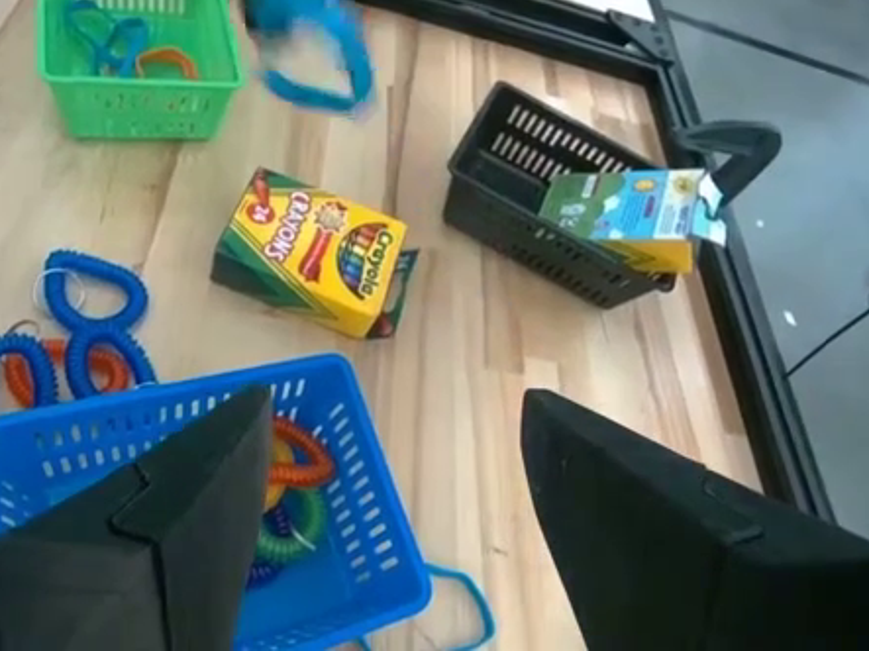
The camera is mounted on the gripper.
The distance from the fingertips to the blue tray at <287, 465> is 19 centimeters.
